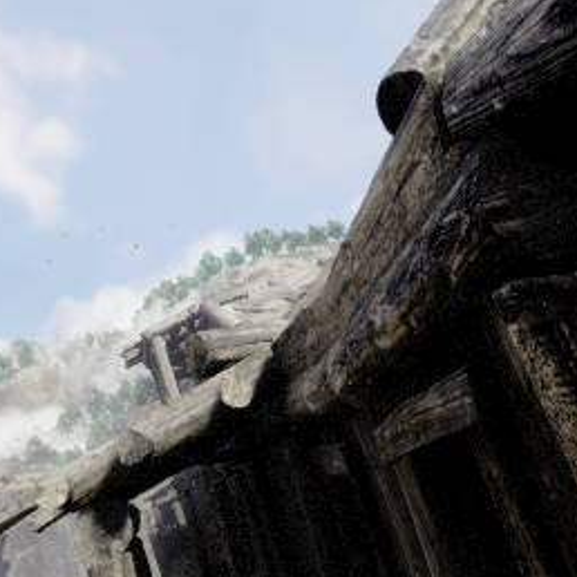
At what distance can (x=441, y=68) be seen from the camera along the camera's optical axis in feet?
9.30

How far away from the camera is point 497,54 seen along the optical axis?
2.28 m

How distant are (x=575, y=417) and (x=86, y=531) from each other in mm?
5288

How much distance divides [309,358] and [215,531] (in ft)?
59.3

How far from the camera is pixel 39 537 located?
49.2 metres

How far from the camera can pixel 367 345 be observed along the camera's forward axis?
3.74 meters

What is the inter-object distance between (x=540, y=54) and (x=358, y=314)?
2022mm

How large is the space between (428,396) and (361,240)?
3.27 feet

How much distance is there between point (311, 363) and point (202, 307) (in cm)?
2019

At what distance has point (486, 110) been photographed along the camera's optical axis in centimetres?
242

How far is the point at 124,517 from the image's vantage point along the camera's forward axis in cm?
634

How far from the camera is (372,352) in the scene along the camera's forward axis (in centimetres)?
371

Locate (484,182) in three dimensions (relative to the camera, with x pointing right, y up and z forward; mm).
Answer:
(599, 310, 2348)

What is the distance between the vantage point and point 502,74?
2279 millimetres

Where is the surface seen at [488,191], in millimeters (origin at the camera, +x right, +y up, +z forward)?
(611, 281, 2337)

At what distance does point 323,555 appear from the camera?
6.30 metres

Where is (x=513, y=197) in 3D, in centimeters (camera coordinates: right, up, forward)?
(69, 26, 234)
